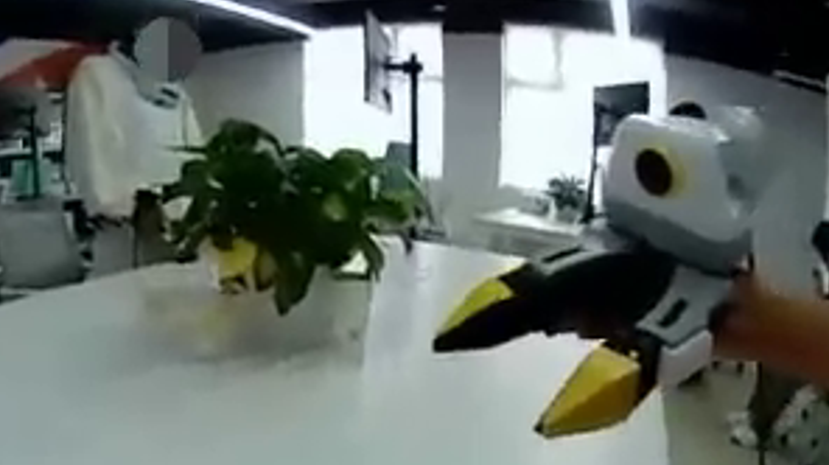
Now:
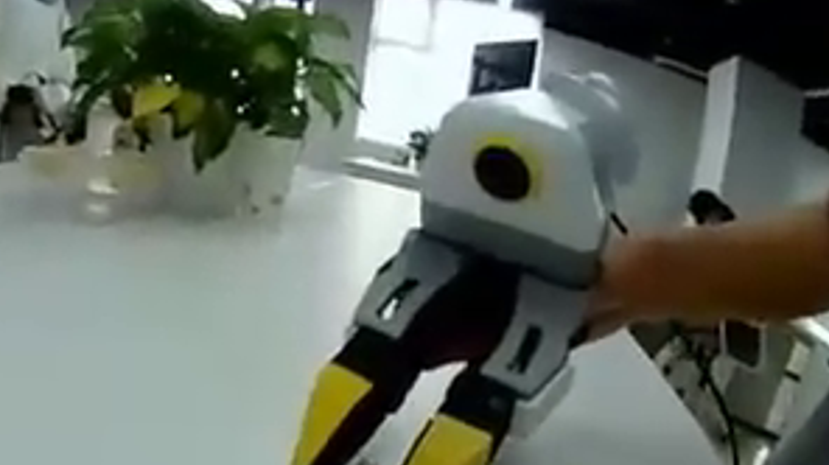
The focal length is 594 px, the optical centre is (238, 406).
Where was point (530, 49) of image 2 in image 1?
[643, 90]
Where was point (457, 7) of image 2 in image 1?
[580, 40]
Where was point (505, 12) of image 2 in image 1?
[625, 42]
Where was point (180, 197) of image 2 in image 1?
[274, 334]
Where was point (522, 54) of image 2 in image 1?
[636, 97]
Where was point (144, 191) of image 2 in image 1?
[243, 332]
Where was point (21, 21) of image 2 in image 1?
[143, 127]
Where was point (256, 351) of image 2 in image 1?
out of view
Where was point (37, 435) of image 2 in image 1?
out of view
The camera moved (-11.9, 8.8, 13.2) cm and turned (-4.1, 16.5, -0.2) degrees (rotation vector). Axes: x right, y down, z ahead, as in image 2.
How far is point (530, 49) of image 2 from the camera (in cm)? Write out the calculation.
Match in image 1: (643, 90)
Lens distortion: too large to triangulate
Depth by eye ~ 223.5 cm
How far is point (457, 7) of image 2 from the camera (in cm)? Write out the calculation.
Match in image 1: (580, 40)
Lens distortion: too large to triangulate
Depth by eye ~ 396.9 cm
